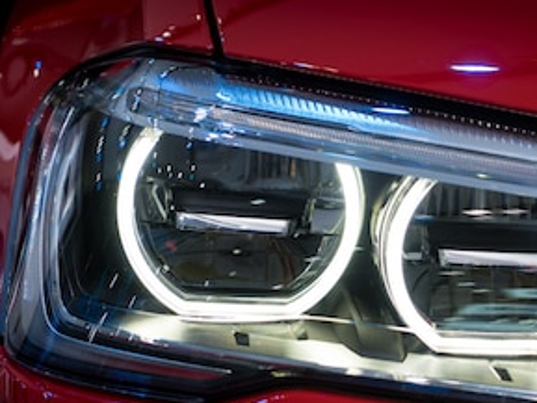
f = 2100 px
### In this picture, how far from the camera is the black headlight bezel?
118 cm

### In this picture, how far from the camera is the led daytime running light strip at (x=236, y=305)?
123 cm

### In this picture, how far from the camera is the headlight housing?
122 cm

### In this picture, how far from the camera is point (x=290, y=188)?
123 cm

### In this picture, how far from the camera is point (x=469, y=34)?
120 cm

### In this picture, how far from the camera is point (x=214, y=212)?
123 cm

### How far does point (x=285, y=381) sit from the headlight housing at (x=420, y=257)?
11 cm

